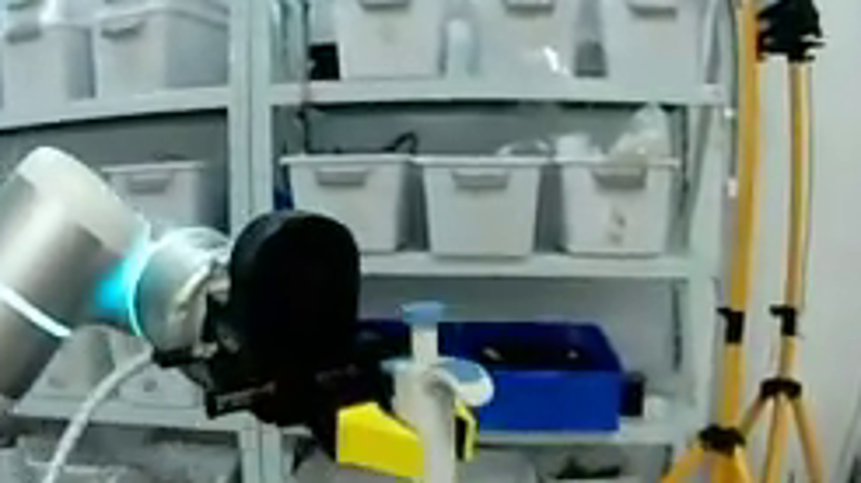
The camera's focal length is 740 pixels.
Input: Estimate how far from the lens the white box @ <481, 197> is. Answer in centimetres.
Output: Looks like 165.0 cm.
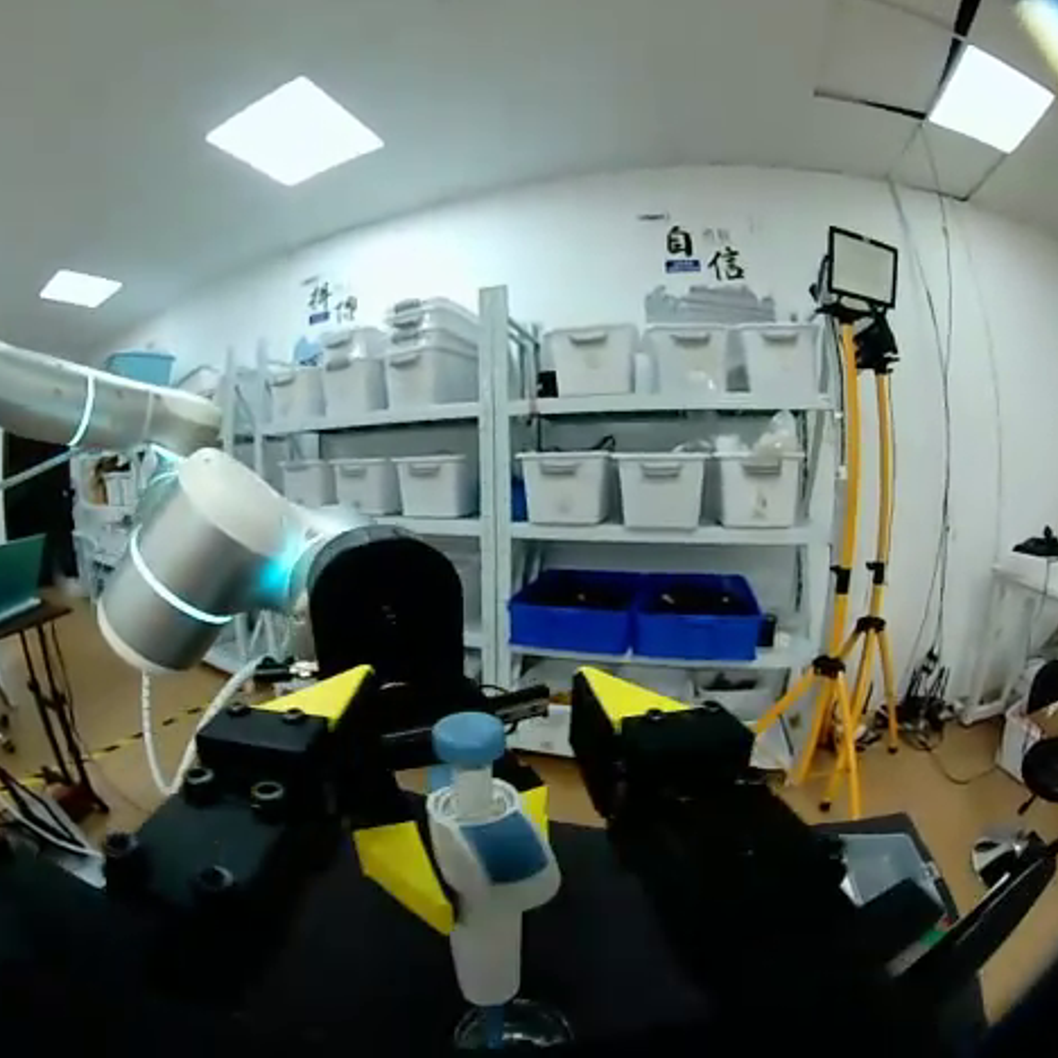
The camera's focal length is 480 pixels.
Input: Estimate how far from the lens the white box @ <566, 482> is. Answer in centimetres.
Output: Looks like 149.2 cm.
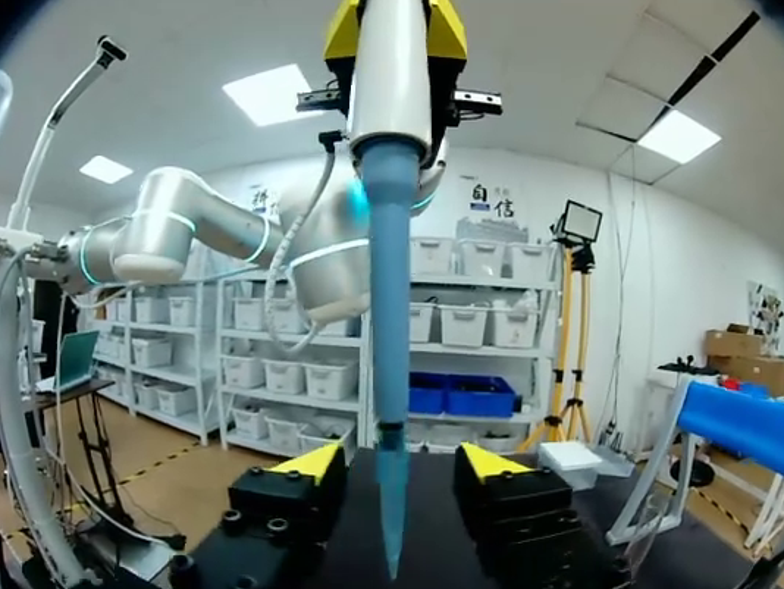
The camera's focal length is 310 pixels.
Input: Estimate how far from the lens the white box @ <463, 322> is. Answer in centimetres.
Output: Looks like 176.0 cm.
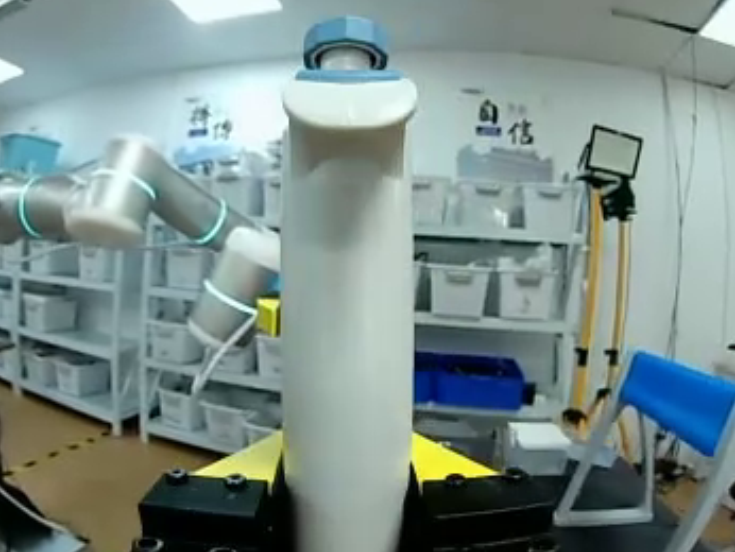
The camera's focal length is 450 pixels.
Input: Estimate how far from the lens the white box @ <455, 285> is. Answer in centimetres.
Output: Looks like 198.9 cm.
